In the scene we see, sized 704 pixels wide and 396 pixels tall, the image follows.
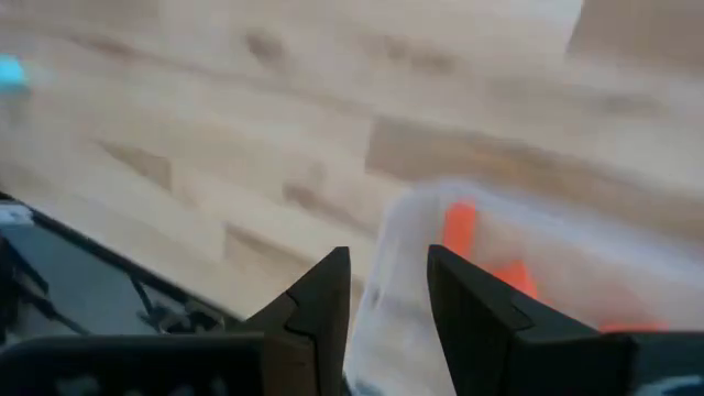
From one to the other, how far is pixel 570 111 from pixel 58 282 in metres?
0.611

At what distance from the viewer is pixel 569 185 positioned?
21.3 centimetres

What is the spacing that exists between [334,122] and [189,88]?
5.66 inches

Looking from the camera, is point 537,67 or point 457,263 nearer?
point 457,263

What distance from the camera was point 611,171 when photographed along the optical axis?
0.203 meters

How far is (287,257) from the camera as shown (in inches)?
12.22

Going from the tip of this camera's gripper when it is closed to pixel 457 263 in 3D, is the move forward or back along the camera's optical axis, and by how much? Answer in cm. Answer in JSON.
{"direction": "back", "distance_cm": 1.7}

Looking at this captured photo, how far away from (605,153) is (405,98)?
0.123m

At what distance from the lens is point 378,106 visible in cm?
24.8

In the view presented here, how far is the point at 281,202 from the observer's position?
0.299 meters

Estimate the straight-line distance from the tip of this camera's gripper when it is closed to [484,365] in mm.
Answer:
44

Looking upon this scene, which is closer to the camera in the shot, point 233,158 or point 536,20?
point 536,20

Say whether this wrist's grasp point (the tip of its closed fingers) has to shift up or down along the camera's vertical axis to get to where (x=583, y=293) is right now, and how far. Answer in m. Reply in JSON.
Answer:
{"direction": "down", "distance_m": 0.041}

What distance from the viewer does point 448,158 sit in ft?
0.780

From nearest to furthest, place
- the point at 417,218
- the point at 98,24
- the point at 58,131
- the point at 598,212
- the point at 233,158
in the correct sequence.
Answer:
the point at 598,212 → the point at 417,218 → the point at 233,158 → the point at 98,24 → the point at 58,131

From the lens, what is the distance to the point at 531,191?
0.728ft

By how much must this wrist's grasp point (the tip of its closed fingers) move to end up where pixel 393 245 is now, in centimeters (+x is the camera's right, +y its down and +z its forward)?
(1.5, 1.7, 15.9)

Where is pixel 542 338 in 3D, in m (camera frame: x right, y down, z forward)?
(0.029, 0.022, 0.056)

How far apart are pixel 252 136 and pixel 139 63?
0.141m

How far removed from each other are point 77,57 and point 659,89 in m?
0.484

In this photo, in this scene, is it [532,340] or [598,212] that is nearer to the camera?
[532,340]

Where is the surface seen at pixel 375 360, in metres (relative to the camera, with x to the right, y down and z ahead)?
(0.014, 0.136, 0.299)

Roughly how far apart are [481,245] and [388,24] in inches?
6.26

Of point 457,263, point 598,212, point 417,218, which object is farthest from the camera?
point 417,218

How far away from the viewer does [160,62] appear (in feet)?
1.039

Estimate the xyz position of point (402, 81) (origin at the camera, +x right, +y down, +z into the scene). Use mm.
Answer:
(28, -78, 238)

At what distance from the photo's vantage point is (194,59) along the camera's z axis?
301 millimetres
